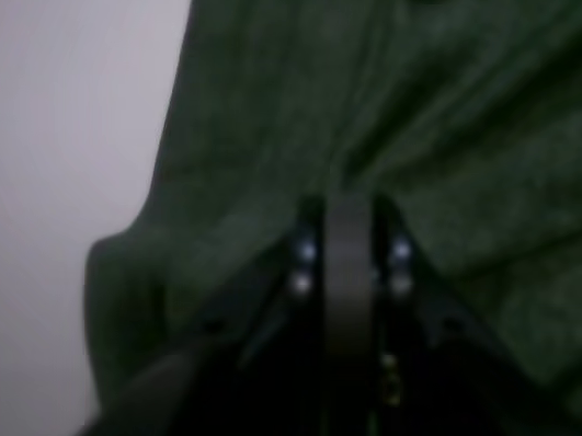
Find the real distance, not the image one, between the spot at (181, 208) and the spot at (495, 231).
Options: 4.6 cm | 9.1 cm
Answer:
9.1 cm
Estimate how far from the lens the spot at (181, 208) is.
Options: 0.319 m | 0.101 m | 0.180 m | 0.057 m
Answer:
0.180 m
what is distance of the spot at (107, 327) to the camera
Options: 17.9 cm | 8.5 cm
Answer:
17.9 cm
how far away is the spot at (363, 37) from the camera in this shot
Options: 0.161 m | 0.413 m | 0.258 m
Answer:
0.161 m
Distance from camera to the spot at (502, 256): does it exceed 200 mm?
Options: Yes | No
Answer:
No
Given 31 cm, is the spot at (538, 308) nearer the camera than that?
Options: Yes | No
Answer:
Yes
